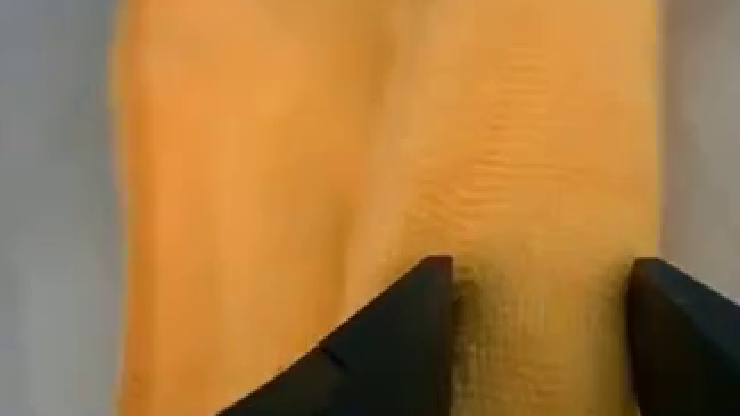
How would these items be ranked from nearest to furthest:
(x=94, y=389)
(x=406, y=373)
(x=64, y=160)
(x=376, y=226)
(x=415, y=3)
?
1. (x=406, y=373)
2. (x=376, y=226)
3. (x=415, y=3)
4. (x=94, y=389)
5. (x=64, y=160)

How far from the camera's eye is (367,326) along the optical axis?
82 millimetres

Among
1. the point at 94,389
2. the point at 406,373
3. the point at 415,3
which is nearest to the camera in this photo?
the point at 406,373

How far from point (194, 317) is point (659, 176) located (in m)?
0.093

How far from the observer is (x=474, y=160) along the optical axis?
0.115 meters

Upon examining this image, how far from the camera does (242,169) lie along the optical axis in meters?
0.157

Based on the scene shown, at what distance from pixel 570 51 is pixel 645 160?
0.023 metres

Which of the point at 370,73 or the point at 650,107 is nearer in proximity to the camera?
the point at 650,107

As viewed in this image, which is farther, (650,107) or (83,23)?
(83,23)

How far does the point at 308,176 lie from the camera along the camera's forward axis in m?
0.153

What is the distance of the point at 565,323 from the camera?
0.336 ft

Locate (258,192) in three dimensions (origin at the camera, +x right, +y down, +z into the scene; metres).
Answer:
(-0.022, -0.003, 0.155)

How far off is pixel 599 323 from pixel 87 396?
110mm

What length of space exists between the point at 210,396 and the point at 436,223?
0.061 meters

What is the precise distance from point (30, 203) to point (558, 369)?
137 millimetres

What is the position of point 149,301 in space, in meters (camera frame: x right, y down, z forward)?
(-0.043, 0.018, 0.157)

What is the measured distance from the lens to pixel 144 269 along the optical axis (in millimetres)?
159

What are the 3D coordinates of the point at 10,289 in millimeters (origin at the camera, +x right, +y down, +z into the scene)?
(-79, 18, 179)

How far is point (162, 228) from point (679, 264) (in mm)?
103

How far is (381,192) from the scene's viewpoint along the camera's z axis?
4.75 inches

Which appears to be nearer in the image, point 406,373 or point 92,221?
point 406,373

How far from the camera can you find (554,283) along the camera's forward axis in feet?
0.344

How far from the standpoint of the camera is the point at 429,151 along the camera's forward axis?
0.384 ft
